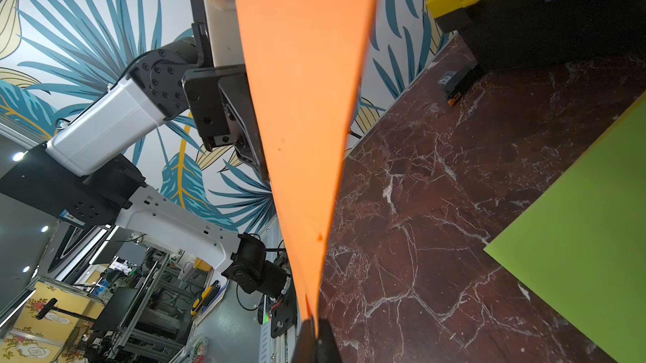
Q1. Tell me the sideways distance I'd have to cover to line up with the lime green document at <580, 248>. Give it in centimeters.
A1. 23.5 right

